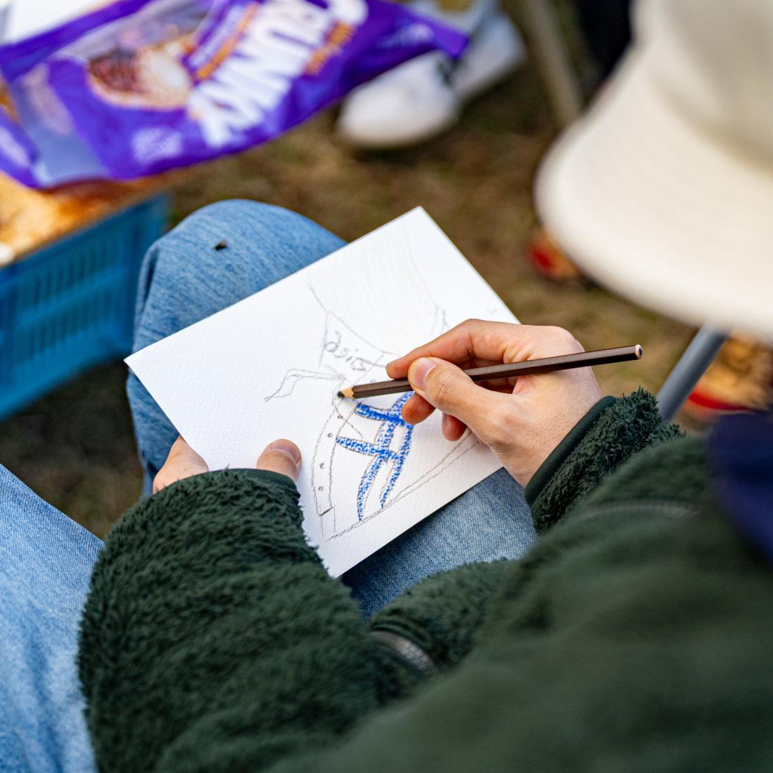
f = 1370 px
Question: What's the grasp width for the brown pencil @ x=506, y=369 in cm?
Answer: 0.7 centimetres

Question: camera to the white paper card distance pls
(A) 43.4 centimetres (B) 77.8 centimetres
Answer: (B) 77.8 centimetres

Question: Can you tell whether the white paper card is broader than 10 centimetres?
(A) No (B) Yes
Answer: (B) Yes

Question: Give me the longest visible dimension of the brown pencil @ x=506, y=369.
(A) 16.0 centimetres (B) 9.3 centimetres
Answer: (A) 16.0 centimetres

